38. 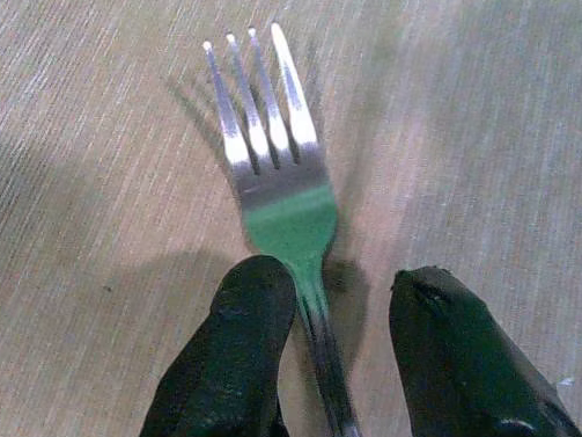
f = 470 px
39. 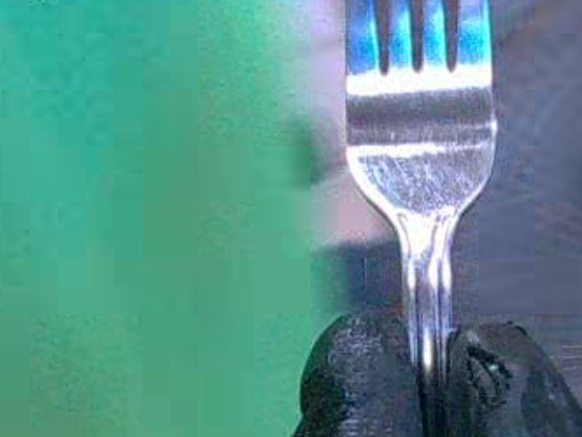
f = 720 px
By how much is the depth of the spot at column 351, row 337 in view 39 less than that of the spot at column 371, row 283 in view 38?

3.5 cm.

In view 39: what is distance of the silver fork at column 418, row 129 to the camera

Approx. 11.3 cm.

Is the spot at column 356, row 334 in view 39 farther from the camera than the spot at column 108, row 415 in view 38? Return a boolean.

False

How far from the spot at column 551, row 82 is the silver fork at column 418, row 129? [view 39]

Approx. 23.7 cm.

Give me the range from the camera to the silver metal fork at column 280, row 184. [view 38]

Approx. 12.2 cm.

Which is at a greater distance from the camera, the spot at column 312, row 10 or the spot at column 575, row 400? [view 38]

The spot at column 312, row 10.

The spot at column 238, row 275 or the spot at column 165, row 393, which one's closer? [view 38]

The spot at column 165, row 393.

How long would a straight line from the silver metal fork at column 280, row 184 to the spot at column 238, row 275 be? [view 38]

Approx. 4.0 cm.

